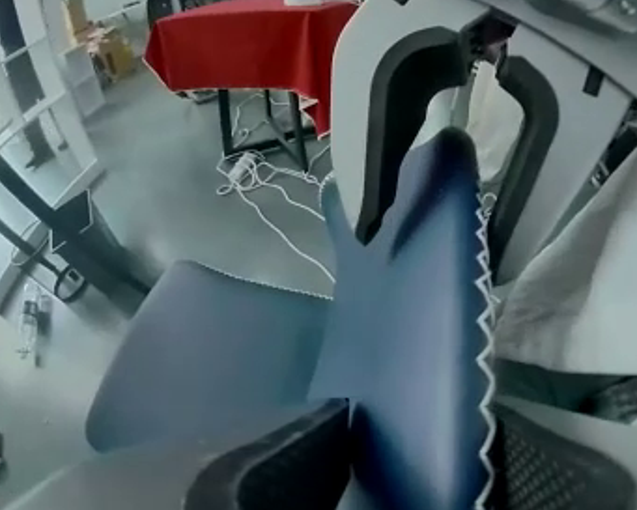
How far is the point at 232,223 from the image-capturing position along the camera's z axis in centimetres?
129.8

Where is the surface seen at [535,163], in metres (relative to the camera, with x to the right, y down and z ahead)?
(0.073, -0.033, 0.076)

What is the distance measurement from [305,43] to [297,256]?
0.772 meters

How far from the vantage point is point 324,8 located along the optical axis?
30.60 inches

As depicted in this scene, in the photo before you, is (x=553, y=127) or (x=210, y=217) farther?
(x=210, y=217)

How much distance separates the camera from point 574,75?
58 mm

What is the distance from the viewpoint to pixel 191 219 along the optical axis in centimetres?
134.1

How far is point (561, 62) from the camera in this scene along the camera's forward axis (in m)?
0.059

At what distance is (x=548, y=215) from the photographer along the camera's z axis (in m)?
0.079

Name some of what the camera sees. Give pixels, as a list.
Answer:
- stitched backrest (402, 322)

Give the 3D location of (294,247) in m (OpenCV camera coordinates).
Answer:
(-0.099, -0.030, 1.184)

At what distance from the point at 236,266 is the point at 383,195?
1.116m

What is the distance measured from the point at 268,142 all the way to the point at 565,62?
64.07 inches

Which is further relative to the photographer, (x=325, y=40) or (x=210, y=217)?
(x=210, y=217)

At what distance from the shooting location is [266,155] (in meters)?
1.532

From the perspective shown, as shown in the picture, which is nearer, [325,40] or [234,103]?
[325,40]

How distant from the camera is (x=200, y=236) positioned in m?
1.277

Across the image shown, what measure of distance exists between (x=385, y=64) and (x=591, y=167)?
0.276ft
